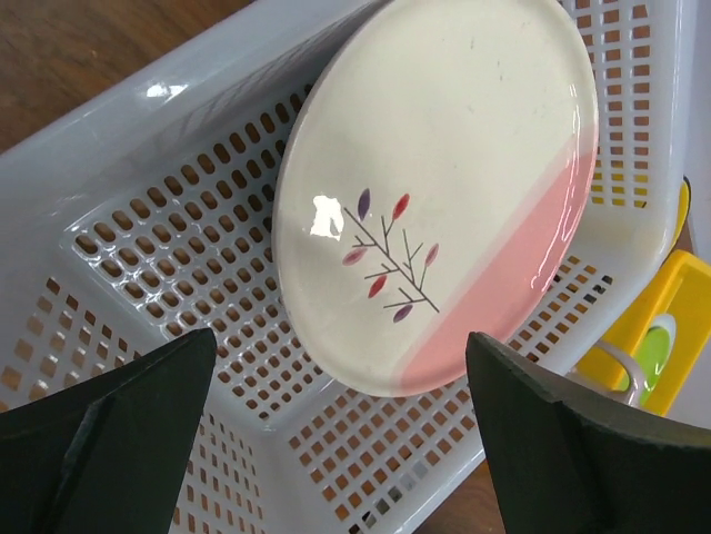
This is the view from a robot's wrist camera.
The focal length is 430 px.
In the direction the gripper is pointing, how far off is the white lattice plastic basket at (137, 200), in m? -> Approx. 0.080 m
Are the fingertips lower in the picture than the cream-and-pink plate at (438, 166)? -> Yes
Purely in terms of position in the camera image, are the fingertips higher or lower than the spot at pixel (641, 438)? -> Higher
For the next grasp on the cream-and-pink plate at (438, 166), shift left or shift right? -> Right
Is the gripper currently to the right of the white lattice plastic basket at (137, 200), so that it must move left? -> Yes
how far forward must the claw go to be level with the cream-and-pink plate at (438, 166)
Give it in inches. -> Approx. 3.6 in
